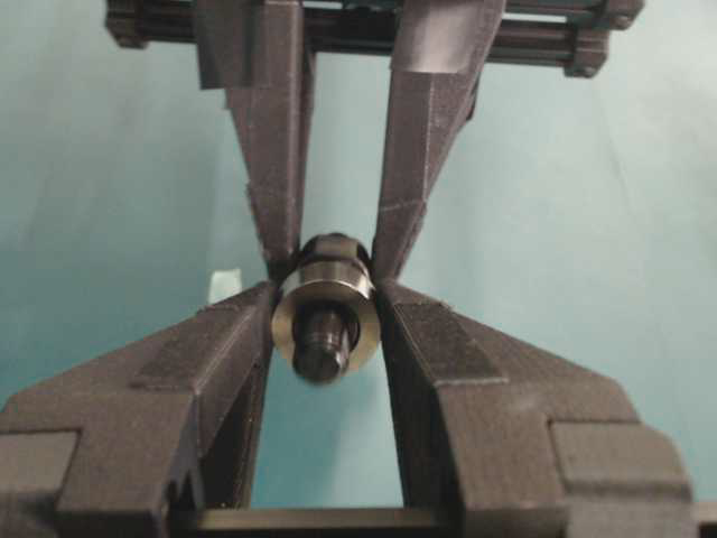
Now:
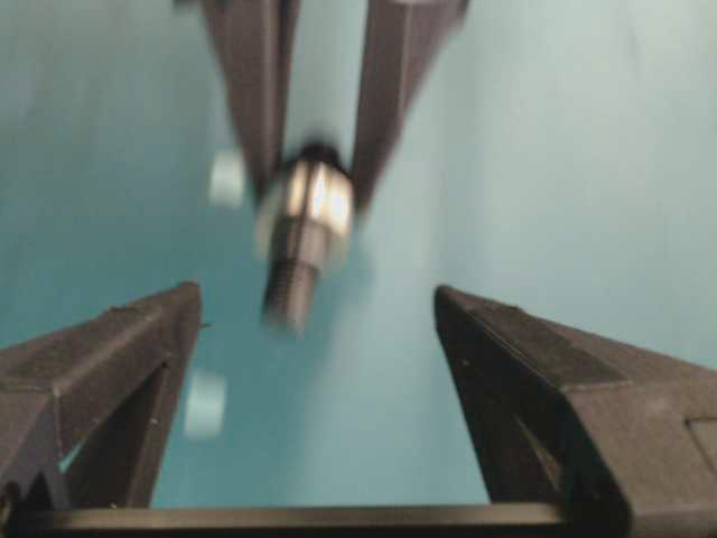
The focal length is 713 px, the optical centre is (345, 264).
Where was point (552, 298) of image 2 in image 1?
hidden
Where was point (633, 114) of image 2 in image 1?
[625, 250]
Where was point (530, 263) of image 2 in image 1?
hidden
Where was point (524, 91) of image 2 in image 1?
[517, 228]
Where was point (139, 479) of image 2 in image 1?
on the gripper
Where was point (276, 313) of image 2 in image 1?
moved
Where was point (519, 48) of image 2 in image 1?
[508, 188]
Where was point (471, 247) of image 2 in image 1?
hidden
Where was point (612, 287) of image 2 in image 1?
hidden
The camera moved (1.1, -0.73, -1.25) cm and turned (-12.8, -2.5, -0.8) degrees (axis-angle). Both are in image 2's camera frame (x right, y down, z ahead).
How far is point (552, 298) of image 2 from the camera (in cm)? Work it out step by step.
In image 1: hidden, so can't triangulate
Depth by eye ≈ 26.7 cm
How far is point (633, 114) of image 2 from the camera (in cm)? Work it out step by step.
In image 1: (625, 250)
Lens distortion: small
With the camera's turn undone = (625, 250) rotated by (12.8, 2.5, 0.8) degrees = (672, 90)
Parallax in x = 672 - 633 = 39 px
Pixels from centre = 672 - 345 = 327 px
Depth = (focal length · move right - pixels from centre · move ahead) / parallax = (713 · 1.1 - 327 · (-1.25)) / 39 = (784.3 - (-408.75)) / 39 = 1193.05 / 39 = 30.6 cm
